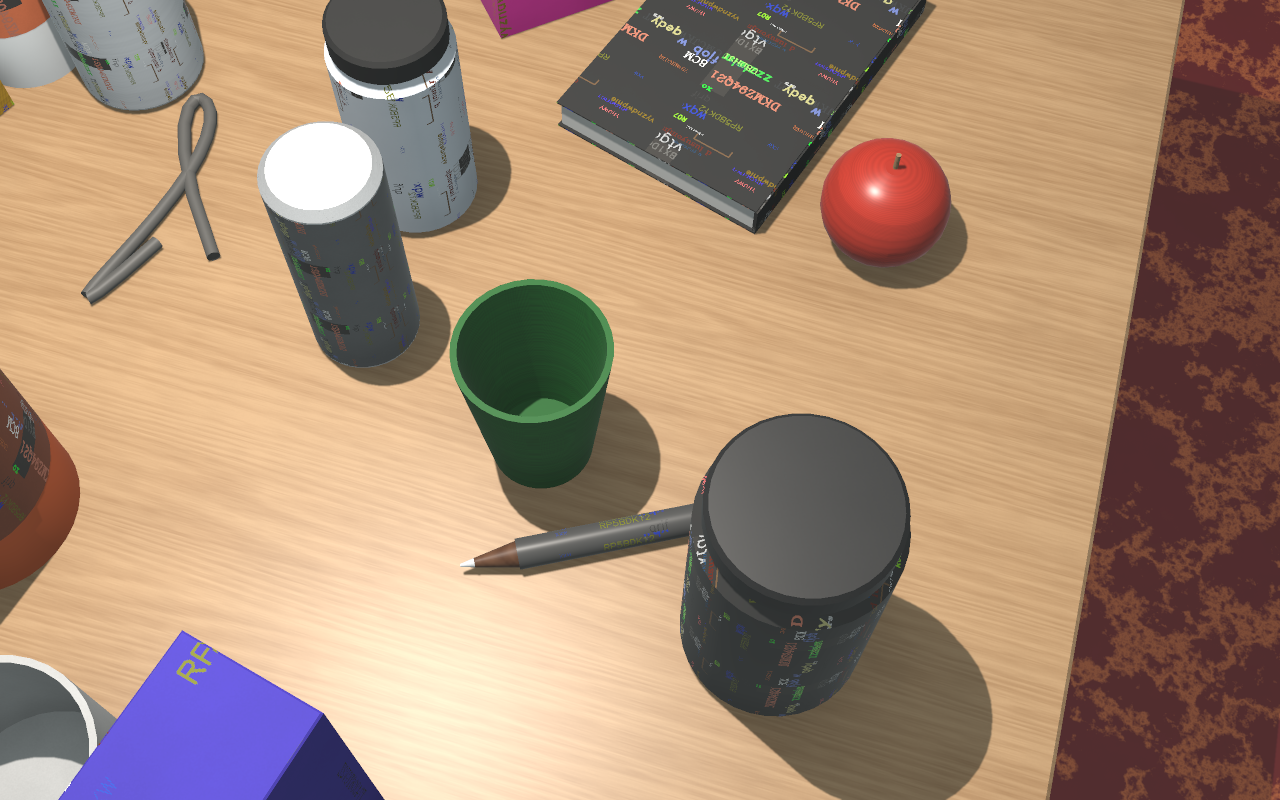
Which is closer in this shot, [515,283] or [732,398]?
[515,283]

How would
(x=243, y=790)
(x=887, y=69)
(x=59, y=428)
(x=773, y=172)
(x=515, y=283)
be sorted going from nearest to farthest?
1. (x=243, y=790)
2. (x=515, y=283)
3. (x=59, y=428)
4. (x=773, y=172)
5. (x=887, y=69)

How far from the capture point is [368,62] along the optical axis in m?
0.633

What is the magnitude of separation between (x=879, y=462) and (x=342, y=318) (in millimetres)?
270

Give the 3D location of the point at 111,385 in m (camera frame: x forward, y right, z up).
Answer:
(0.708, -0.260, 0.007)

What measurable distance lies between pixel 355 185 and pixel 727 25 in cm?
27.8

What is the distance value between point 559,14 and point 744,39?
0.354 ft

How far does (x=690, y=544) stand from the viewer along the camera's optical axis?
55.1 centimetres

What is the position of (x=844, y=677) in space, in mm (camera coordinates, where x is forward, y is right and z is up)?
(616, 87, -119)

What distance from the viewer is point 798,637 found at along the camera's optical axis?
53.2cm

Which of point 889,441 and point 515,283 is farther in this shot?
point 889,441

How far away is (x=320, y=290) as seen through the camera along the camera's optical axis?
64.7cm

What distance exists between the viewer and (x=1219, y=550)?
1424 millimetres

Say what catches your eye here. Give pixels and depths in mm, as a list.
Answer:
- marker (589, 539): 659 mm
- can (341, 241): 612 mm

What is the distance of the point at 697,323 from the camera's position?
728 mm

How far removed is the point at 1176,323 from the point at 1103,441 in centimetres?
91.6

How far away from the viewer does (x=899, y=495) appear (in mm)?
527

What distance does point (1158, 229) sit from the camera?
1.596 m
